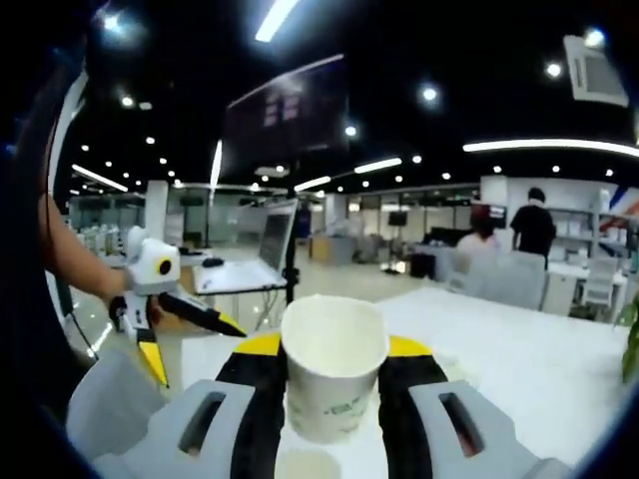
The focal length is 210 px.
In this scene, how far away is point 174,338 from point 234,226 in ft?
17.142

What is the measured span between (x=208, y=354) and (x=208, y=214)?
6544 millimetres

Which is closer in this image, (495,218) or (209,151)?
(495,218)

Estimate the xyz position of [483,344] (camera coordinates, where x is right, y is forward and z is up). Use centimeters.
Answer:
(46.5, 45.7, -30.7)

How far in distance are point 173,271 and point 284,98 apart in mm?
635

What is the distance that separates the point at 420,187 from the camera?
5.475 meters

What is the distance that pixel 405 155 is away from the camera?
415.5 centimetres

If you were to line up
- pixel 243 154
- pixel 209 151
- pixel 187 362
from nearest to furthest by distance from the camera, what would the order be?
pixel 187 362 → pixel 243 154 → pixel 209 151

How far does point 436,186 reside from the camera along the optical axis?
5.277 meters

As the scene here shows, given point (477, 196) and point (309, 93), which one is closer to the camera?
point (309, 93)

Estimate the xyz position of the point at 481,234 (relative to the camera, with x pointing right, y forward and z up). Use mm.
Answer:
(1745, 1973, 103)

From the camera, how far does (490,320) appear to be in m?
0.607

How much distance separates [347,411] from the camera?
8.1 centimetres

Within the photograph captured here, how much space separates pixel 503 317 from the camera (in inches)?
23.98

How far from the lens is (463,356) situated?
42.5 centimetres

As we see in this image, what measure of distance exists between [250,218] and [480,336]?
6.587m

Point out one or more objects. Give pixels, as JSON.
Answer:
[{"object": "stand", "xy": [291, 274]}]

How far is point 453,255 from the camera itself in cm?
206.2
